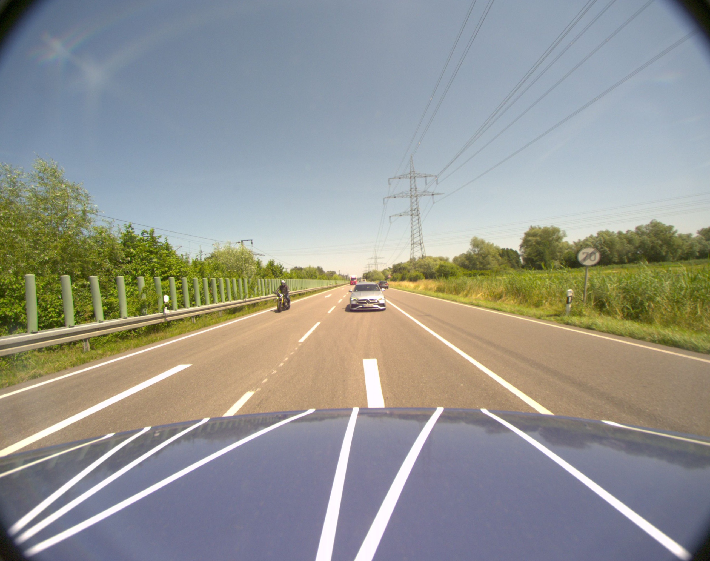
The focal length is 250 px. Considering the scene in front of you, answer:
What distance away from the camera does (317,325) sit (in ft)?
31.7

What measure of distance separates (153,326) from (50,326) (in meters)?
2.23

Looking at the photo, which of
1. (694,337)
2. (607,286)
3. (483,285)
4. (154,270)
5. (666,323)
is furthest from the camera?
(483,285)

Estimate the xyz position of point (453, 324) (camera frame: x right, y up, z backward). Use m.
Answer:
(3.46, -1.46, -8.85)

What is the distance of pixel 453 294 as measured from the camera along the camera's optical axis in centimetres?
2178

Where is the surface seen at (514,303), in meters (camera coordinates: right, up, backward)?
(8.61, -1.11, -13.61)

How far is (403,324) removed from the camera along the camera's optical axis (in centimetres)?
917

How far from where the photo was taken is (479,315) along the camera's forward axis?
1077cm

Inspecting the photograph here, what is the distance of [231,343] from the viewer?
24.0ft

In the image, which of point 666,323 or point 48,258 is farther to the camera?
point 48,258

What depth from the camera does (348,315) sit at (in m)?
12.1

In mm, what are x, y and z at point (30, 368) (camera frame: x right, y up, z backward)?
(-6871, -1783, -5257)

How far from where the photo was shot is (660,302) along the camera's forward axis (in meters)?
7.29

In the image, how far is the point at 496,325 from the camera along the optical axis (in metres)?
8.47

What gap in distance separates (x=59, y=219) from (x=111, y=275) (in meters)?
2.87

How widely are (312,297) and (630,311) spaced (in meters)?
22.5

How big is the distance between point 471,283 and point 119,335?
2135 cm

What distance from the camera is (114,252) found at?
9.41 meters

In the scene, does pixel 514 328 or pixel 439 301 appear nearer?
pixel 514 328

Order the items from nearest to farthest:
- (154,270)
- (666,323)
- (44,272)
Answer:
1. (666,323)
2. (44,272)
3. (154,270)

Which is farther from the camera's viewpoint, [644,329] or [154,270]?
[154,270]

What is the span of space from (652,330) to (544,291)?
552 cm

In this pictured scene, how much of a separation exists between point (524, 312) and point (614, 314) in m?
2.81
